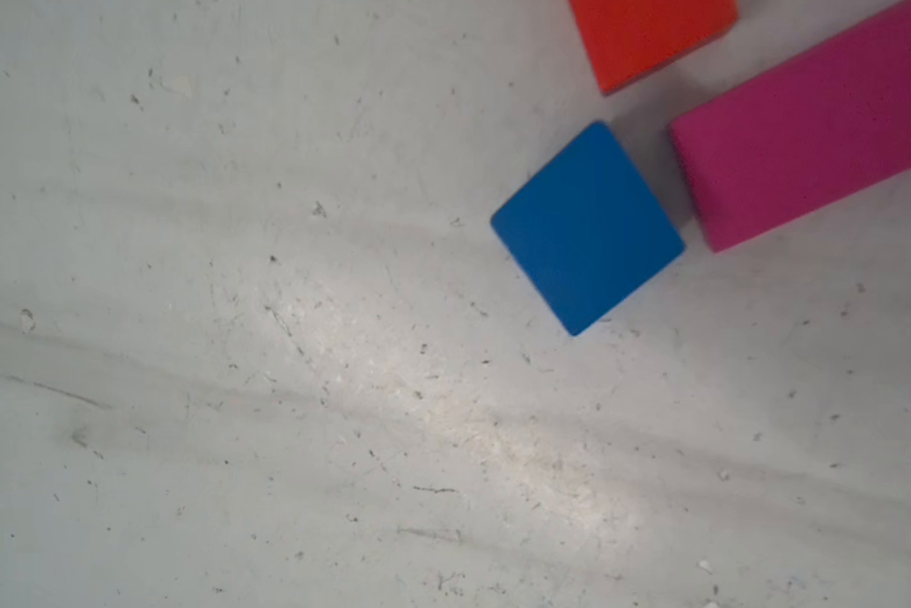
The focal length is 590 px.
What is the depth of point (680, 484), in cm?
16.6
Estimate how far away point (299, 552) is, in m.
0.196
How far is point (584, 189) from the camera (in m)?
0.121
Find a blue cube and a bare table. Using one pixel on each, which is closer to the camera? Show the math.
Blue cube: pixel (587, 228), depth: about 12.3 cm
Bare table: pixel (153, 307), depth: about 17.8 cm
Depths: 12.3 < 17.8
Answer: blue cube
